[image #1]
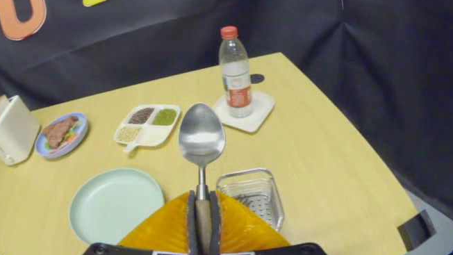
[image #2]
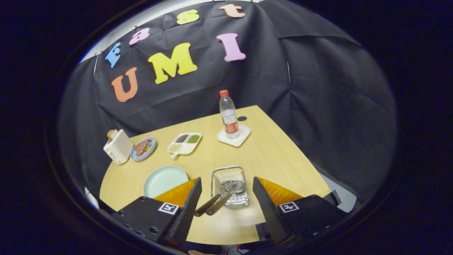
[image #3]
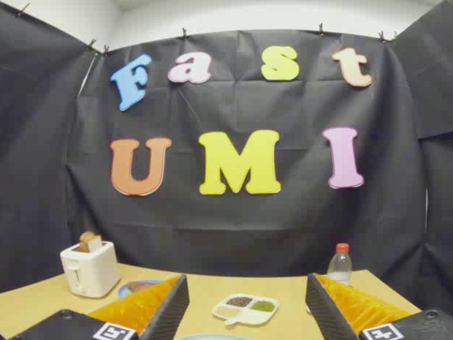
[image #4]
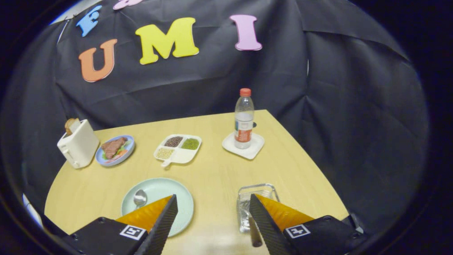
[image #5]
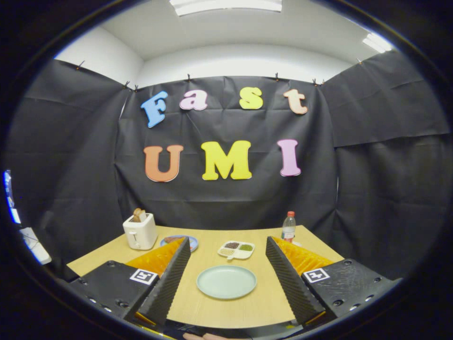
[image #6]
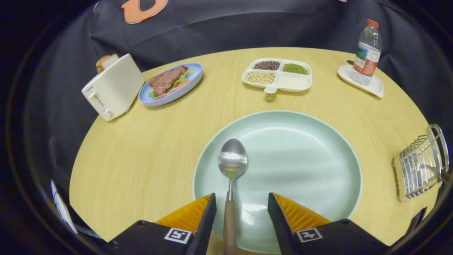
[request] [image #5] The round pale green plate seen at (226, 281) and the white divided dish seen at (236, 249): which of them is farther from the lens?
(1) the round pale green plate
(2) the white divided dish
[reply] (2) the white divided dish
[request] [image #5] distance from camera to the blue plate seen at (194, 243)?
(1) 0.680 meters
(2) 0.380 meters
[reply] (1) 0.680 meters
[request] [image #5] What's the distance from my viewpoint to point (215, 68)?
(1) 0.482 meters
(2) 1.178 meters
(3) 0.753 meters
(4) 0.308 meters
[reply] (2) 1.178 meters
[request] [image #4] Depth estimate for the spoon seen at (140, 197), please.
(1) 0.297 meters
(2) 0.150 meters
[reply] (1) 0.297 meters
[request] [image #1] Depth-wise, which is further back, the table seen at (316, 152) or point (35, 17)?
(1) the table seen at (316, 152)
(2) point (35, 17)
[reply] (2) point (35, 17)
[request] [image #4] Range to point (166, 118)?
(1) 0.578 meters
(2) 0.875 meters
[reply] (2) 0.875 meters
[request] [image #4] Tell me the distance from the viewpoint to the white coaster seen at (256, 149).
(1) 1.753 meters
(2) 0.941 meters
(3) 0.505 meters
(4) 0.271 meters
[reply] (3) 0.505 meters
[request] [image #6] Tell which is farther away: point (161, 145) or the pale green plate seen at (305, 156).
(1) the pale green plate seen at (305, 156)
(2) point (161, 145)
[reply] (2) point (161, 145)
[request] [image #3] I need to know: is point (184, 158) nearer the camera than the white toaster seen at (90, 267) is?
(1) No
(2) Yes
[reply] (1) No
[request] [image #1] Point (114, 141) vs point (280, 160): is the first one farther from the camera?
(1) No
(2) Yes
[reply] (2) Yes
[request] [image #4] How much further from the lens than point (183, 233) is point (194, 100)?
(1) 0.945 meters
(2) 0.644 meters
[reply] (2) 0.644 meters
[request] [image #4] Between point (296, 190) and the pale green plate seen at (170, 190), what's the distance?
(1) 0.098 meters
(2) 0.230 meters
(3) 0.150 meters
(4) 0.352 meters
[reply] (4) 0.352 meters
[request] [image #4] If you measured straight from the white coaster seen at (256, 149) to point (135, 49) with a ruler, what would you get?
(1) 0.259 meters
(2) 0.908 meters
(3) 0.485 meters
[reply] (2) 0.908 meters
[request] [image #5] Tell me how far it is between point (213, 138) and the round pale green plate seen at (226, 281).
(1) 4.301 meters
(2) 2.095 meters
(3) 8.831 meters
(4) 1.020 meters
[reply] (4) 1.020 meters
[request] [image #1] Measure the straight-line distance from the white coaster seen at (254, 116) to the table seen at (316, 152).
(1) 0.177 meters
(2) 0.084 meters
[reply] (1) 0.177 meters
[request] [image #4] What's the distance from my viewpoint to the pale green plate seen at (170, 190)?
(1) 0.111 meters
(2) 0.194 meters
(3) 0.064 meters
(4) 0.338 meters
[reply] (4) 0.338 meters
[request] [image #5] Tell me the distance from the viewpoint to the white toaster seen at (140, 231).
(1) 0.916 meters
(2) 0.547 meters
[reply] (2) 0.547 meters
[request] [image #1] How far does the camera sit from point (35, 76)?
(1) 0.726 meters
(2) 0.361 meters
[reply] (1) 0.726 meters
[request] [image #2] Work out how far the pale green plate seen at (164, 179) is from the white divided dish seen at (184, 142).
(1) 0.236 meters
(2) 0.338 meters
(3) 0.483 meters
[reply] (1) 0.236 meters
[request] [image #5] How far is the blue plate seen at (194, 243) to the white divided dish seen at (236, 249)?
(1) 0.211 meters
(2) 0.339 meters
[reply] (1) 0.211 meters
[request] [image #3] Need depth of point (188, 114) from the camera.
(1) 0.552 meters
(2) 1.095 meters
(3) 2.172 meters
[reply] (2) 1.095 meters
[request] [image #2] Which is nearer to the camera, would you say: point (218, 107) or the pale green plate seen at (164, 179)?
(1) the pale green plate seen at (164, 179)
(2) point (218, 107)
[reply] (1) the pale green plate seen at (164, 179)
